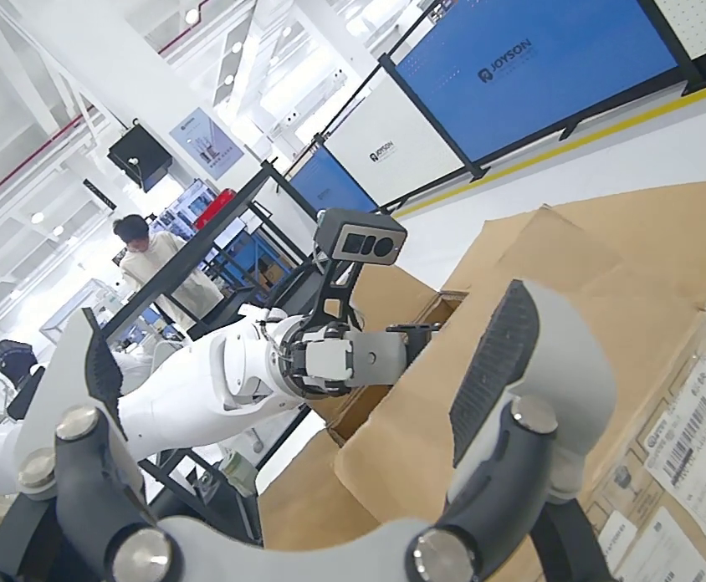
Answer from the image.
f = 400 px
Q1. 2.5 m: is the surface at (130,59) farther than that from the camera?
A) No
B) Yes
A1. B) Yes

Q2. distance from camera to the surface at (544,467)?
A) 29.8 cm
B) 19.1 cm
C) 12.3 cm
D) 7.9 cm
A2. D) 7.9 cm

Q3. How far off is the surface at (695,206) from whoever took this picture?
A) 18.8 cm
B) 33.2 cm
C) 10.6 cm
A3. B) 33.2 cm

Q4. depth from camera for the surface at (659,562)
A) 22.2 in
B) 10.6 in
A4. B) 10.6 in

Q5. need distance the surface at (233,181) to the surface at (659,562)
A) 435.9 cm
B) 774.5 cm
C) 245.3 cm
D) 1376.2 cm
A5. A) 435.9 cm

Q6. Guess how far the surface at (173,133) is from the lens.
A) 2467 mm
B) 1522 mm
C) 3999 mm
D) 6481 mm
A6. C) 3999 mm

